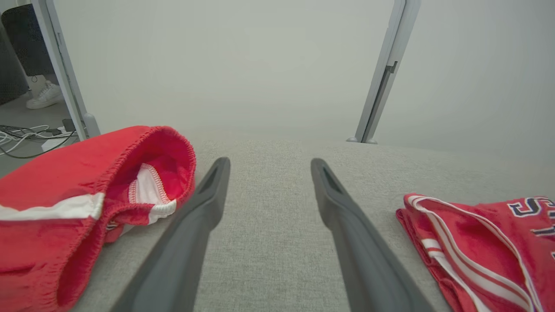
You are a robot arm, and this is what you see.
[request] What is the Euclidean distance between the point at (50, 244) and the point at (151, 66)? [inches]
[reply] approx 25.1 inches
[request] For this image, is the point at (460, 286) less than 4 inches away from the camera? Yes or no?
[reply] No.
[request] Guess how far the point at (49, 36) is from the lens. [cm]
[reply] Roughly 63.5 centimetres from the viewpoint.
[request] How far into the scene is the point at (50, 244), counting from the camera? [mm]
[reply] 169 millimetres.
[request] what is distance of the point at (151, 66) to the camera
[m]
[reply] 0.664 metres or so.
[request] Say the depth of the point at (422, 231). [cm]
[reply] Around 21.9 centimetres.
